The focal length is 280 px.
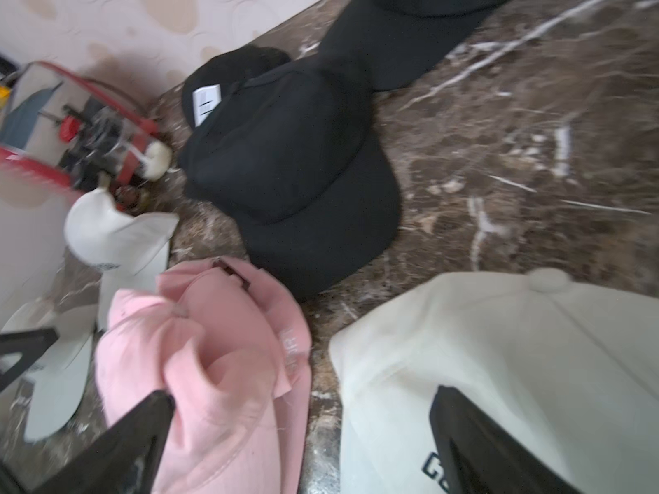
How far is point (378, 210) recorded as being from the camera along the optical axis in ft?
0.823

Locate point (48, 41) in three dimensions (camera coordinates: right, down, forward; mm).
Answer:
(-577, -394, 511)

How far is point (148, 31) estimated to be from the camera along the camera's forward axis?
0.493 m

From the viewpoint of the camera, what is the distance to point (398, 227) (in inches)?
9.77

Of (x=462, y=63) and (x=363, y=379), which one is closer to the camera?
(x=363, y=379)

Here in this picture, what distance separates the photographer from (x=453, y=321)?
0.178 m

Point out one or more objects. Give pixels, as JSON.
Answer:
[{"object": "off-white COLORADO cap", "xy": [529, 363]}]

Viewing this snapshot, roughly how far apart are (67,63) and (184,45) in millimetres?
295

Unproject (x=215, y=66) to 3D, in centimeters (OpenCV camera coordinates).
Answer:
(-15.1, -22.1, 34.8)

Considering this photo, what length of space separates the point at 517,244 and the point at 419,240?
0.065 meters

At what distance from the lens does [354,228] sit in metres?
0.249

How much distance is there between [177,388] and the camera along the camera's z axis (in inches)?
5.86

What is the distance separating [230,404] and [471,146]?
0.840 ft

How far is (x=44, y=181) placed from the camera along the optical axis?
0.399m

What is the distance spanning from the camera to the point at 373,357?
0.676 feet

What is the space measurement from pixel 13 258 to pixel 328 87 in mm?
789

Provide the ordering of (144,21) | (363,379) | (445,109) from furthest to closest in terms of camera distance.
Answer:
(144,21) > (445,109) > (363,379)

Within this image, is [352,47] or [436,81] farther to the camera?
[352,47]
